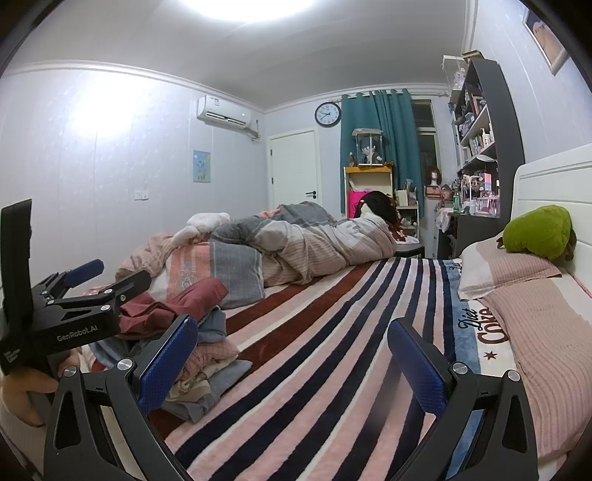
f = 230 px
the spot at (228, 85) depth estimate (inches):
95.8
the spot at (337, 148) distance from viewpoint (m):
3.004
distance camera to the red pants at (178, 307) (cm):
29.4
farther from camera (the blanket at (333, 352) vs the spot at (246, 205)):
spot at (246, 205)
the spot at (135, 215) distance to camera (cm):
188.5
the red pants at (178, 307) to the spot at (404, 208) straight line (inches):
108.1
